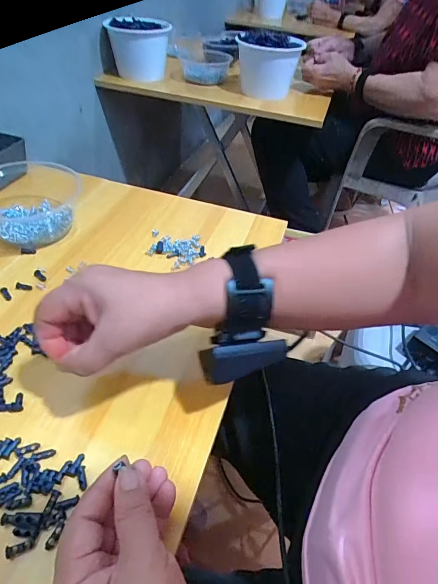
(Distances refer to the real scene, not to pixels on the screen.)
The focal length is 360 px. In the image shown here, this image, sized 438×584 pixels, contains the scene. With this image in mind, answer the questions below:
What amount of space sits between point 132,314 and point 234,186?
3.438 ft

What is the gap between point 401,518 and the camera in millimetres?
208

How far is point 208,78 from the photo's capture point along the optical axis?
0.968 meters

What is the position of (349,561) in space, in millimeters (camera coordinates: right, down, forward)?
(82, 171, 229)

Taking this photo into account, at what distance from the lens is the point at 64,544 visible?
0.662 feet

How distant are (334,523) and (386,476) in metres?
0.051

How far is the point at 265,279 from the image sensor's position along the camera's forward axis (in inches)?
10.66

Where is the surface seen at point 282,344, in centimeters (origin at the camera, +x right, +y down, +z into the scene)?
(5.2, 4.4, 29.9)

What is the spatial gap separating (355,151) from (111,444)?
0.947m

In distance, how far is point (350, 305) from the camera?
10.96 inches

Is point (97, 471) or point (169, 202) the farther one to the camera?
point (169, 202)

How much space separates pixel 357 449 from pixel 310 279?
14.7 cm

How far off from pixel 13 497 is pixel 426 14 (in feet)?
3.412

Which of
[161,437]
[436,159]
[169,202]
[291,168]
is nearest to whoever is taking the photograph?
[161,437]

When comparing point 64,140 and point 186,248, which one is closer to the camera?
point 186,248

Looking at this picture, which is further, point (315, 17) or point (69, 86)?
point (315, 17)

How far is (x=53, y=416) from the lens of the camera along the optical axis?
1.007 feet

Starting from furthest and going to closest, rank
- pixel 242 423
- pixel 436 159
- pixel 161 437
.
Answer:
pixel 436 159
pixel 242 423
pixel 161 437

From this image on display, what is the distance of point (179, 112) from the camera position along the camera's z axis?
1.172 meters

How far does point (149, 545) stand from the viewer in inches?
7.68

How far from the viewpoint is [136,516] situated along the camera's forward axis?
0.204 meters

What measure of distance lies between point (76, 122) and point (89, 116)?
4.2 cm

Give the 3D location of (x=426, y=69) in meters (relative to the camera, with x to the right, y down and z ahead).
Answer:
(0.421, -0.452, 0.735)
